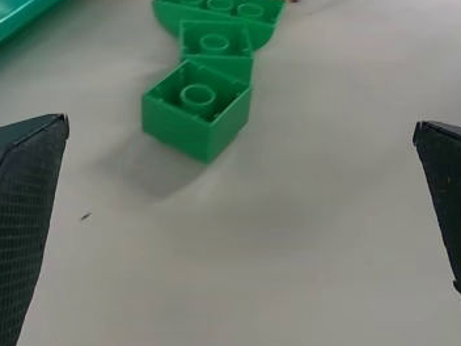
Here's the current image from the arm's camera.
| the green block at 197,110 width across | 37 millimeters |
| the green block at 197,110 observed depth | 194 millimeters |
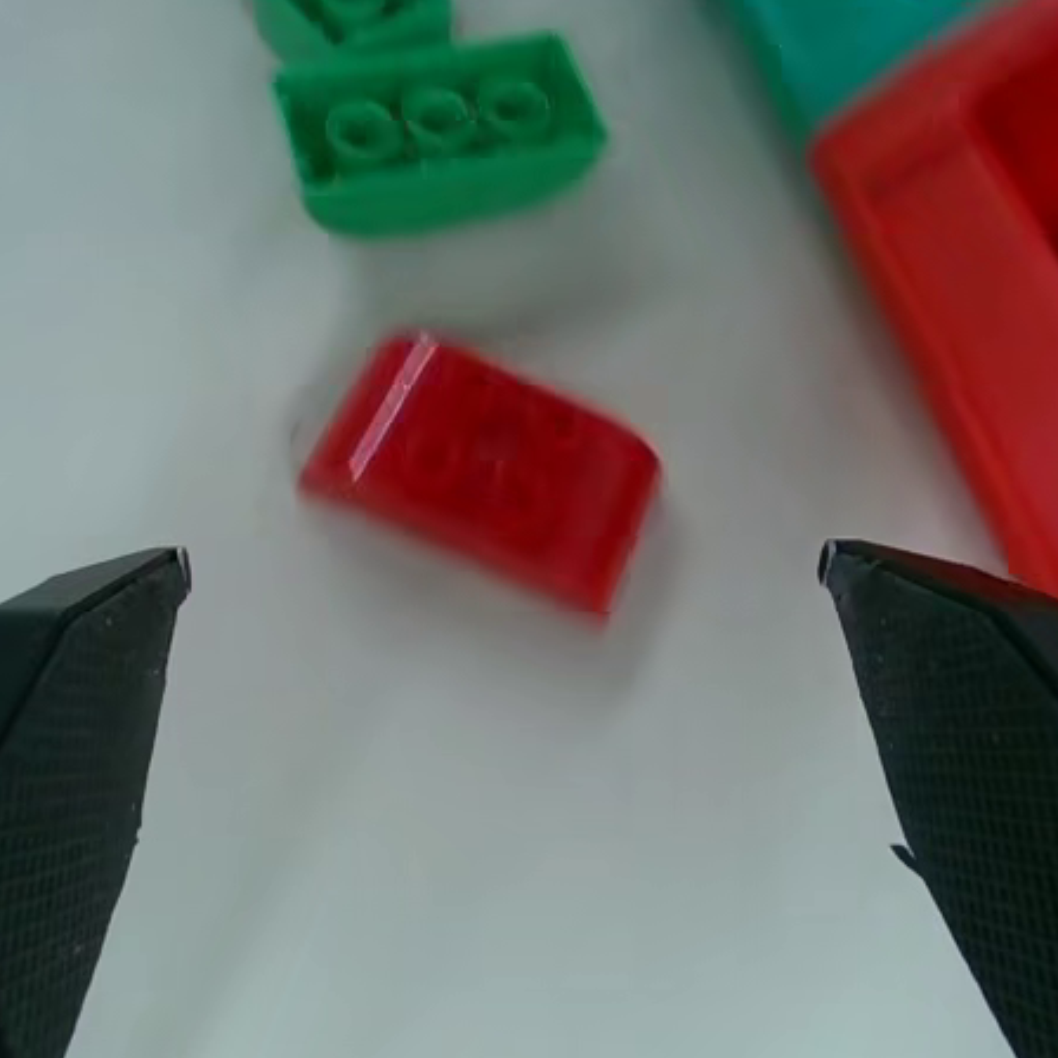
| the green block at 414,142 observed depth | 180 millimeters |
